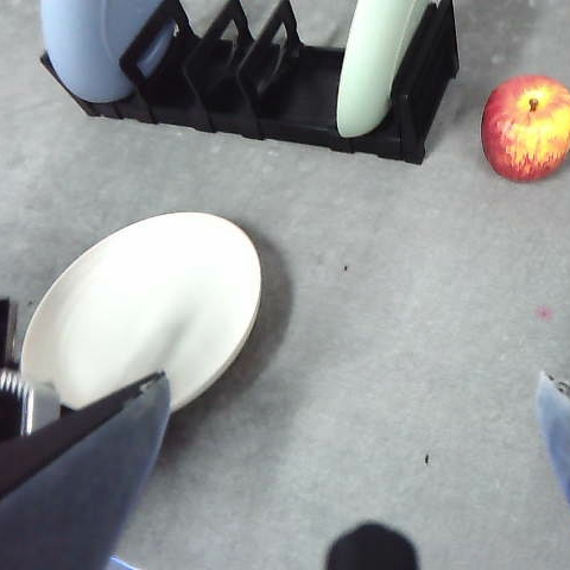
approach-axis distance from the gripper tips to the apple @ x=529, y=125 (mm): 286
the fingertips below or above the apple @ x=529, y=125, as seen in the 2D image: below
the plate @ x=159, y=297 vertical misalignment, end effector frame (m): 0.11 down
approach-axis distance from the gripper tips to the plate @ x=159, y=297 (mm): 311
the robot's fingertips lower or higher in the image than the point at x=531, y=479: higher
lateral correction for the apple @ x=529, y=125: right
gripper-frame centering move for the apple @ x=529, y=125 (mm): 118 right and 39 up
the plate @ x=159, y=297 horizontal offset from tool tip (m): 0.18 left
